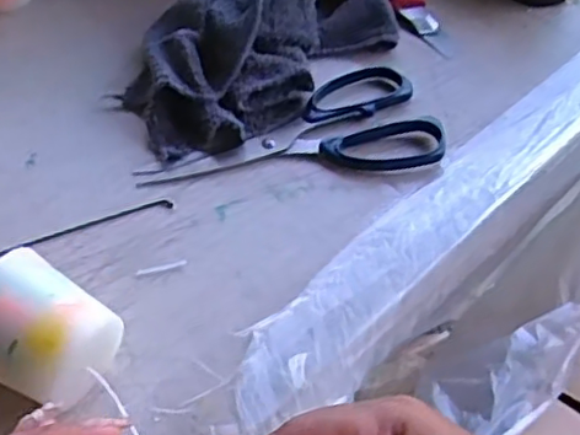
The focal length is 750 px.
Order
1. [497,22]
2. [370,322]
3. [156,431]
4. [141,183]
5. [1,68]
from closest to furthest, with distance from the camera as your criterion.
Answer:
1. [156,431]
2. [370,322]
3. [141,183]
4. [1,68]
5. [497,22]

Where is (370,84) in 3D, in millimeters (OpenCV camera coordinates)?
(53, -88, 494)

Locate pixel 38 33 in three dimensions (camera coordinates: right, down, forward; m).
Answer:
(-0.175, -0.128, 0.517)

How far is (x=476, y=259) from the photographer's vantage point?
0.444m

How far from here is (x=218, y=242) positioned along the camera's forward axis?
1.340ft

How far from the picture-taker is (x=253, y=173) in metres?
0.444

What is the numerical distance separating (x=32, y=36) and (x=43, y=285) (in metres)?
0.252

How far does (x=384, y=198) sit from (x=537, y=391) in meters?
0.157

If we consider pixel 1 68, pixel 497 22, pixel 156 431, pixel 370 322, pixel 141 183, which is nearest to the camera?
pixel 156 431

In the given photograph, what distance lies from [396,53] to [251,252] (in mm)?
201

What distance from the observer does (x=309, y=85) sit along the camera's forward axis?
18.52 inches

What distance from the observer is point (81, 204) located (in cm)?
42.2

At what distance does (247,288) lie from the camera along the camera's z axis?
1.282ft

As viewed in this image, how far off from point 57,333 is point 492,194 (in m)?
0.260

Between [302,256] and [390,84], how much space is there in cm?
15.1

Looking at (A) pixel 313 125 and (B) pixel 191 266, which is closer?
(B) pixel 191 266

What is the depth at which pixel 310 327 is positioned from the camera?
37.8 cm

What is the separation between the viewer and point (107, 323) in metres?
0.334

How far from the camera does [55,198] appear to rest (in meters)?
0.424

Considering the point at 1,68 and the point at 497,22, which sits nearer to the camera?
the point at 1,68

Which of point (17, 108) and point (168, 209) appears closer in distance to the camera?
point (168, 209)

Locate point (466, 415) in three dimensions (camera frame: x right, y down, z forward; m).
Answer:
(0.103, 0.116, 0.439)

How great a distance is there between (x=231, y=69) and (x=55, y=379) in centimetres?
22.9
